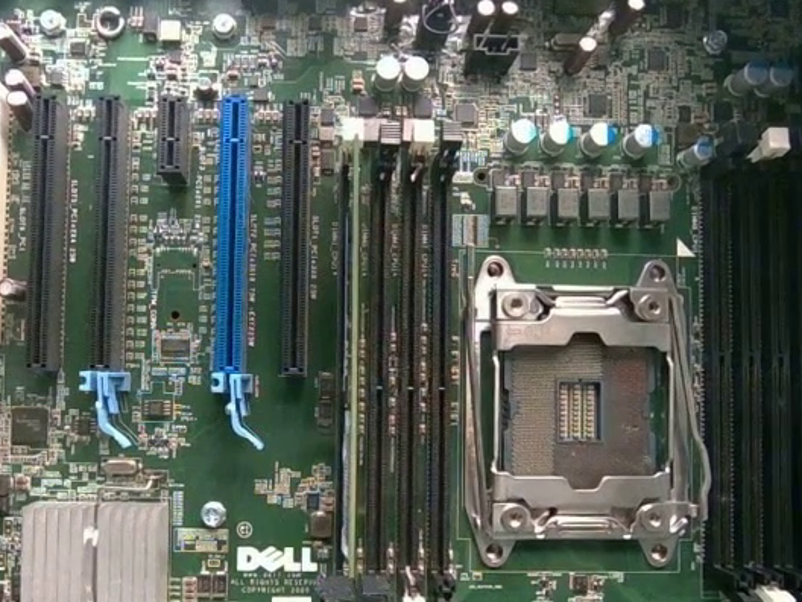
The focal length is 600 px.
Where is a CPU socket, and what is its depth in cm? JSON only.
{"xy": [580, 421], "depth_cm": 19.9}
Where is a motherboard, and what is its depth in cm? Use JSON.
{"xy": [290, 295], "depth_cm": 19.5}
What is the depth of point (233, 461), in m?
0.20
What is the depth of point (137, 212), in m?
0.20
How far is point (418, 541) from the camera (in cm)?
19.6
